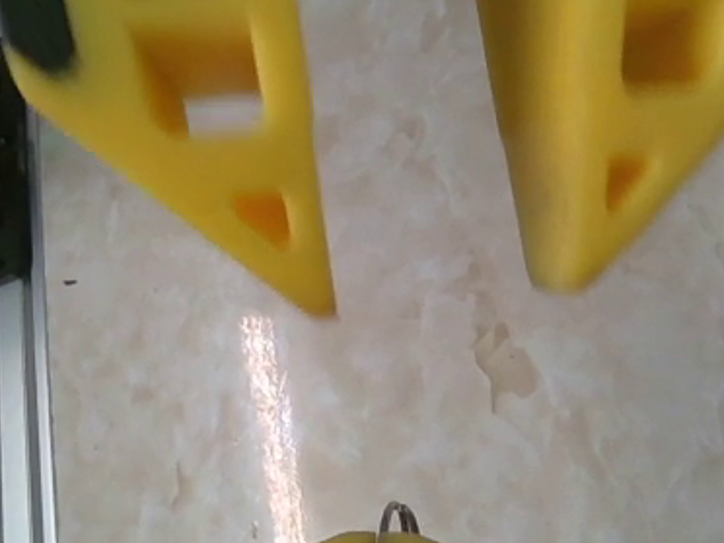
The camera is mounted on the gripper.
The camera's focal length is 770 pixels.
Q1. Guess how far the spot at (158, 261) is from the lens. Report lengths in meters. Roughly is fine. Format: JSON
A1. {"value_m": 0.48}

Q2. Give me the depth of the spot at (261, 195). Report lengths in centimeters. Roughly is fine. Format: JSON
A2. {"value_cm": 8}

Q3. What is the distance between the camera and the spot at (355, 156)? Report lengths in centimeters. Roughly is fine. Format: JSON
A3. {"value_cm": 45}

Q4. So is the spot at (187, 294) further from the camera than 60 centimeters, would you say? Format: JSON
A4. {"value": false}

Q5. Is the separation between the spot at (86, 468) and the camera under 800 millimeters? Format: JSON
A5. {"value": true}

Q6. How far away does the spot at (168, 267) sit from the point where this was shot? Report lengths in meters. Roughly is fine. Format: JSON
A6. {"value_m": 0.48}

